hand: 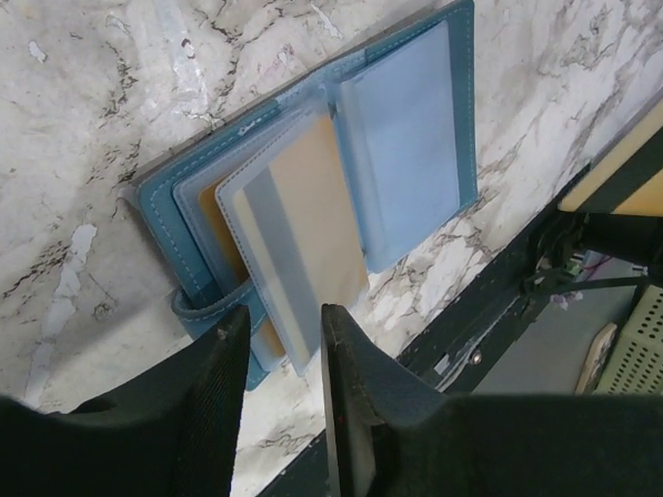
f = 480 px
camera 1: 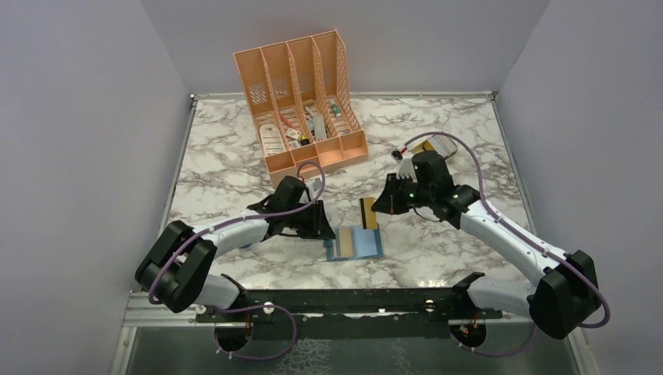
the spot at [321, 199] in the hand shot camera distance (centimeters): 17.8
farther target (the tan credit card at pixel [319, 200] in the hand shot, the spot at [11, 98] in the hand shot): tan credit card at pixel [319, 200] in the hand shot
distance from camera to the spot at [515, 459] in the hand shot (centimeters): 3.2
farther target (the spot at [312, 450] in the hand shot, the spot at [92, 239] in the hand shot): spot at [312, 450] in the hand shot
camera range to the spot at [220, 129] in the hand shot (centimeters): 15.3
